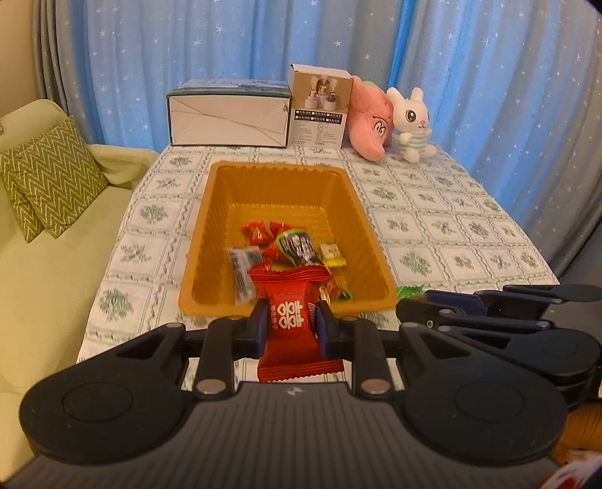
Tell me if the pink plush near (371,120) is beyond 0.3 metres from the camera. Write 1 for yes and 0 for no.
1
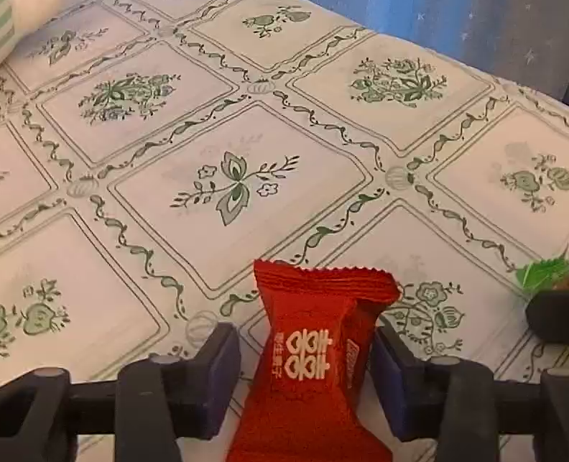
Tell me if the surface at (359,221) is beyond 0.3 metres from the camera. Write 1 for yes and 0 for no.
0
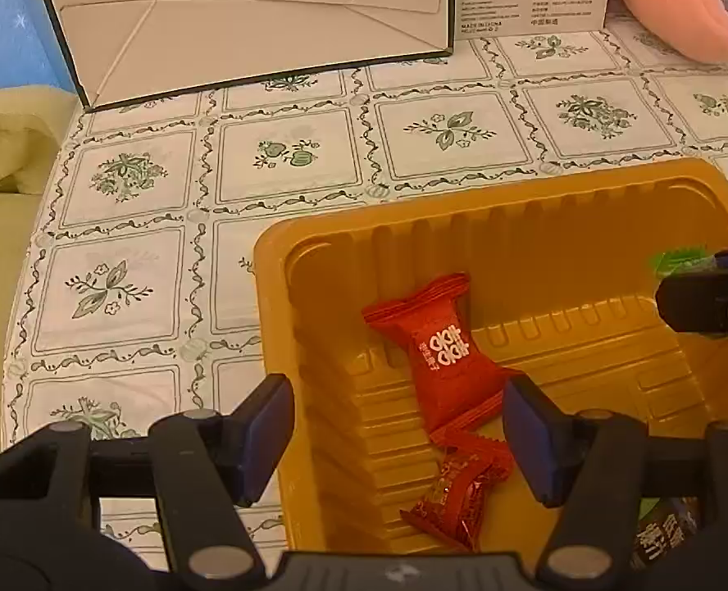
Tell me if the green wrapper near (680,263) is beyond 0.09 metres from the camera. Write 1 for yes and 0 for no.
1
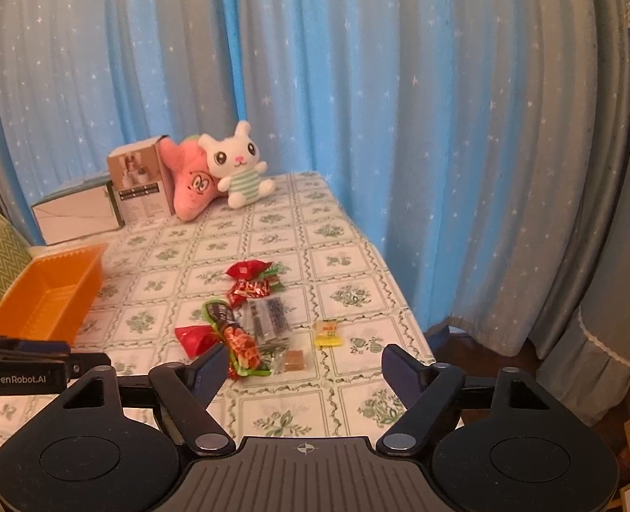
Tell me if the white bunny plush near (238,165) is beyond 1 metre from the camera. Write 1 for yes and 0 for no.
0
